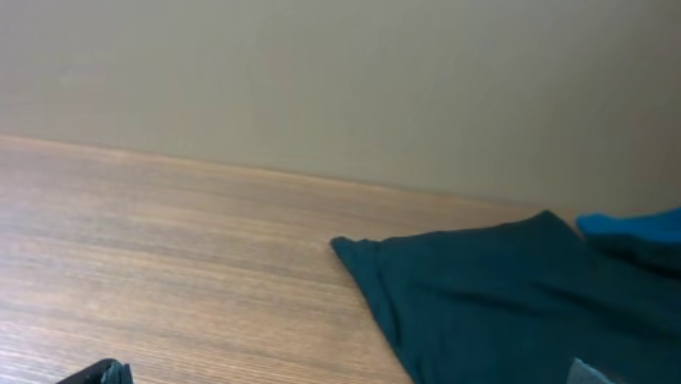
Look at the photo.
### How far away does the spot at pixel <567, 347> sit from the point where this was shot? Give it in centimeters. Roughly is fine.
About 36 centimeters

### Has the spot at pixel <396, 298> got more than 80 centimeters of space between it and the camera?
Nope

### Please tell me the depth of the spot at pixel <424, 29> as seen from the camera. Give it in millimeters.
About 531 millimeters

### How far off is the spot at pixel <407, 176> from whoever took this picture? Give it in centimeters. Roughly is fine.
About 61 centimeters

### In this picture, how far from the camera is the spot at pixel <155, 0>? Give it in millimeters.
About 562 millimeters

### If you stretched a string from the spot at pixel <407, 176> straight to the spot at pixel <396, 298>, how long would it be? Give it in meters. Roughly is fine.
About 0.24 meters

